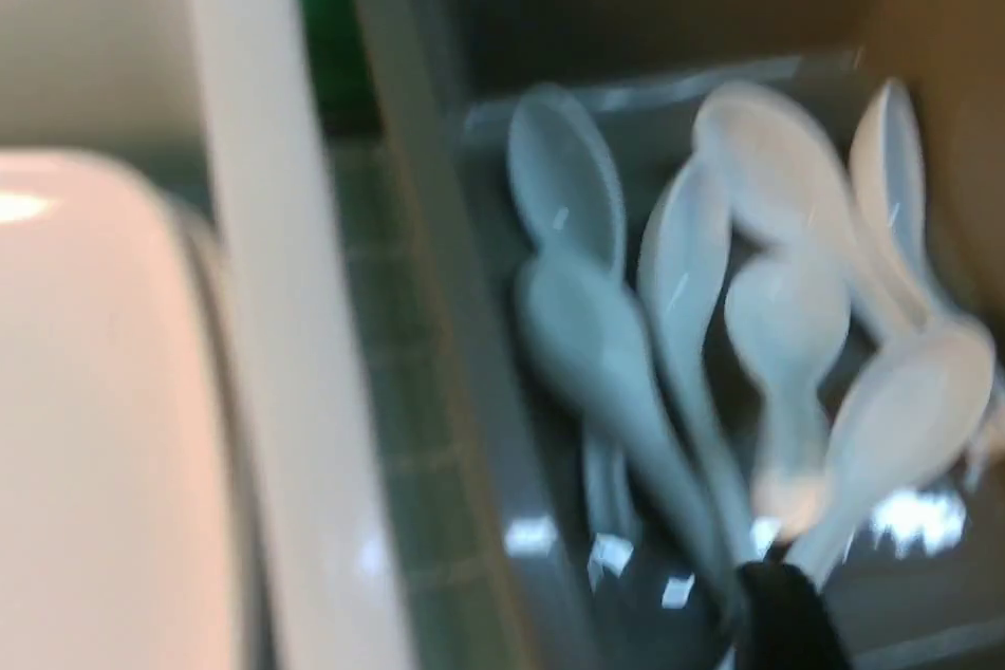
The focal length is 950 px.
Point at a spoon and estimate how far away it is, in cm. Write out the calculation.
Pixel: (787, 302)
Edge pixels: (779, 254), (818, 516)
Size in pixels = √((818 - 779)² + (516 - 254)²) = 265 px
Physical size ≈ 8.2 cm
Distance from the camera = focal length · physical size / size in pixels = 950 · 8.2 / 265 = 29.4 cm
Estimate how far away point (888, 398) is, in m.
0.280
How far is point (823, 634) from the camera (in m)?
0.099
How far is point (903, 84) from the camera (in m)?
0.334
